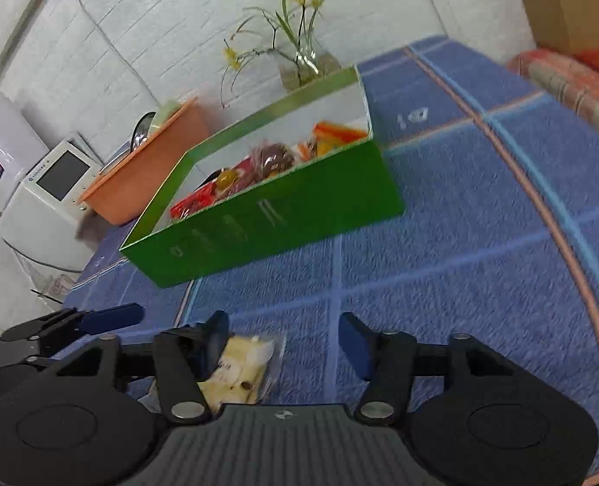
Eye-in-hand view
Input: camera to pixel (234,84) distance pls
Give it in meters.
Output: I'd estimate 0.645 m.
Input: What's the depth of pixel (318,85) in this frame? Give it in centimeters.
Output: Close to 35.9 cm.
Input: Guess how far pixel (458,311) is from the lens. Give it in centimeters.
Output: It's 15.9 cm away.
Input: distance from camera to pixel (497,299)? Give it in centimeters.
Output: Depth: 15.0 cm.
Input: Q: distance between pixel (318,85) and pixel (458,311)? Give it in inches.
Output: Straight line: 12.2 in.
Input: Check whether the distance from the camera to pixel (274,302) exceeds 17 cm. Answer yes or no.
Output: yes
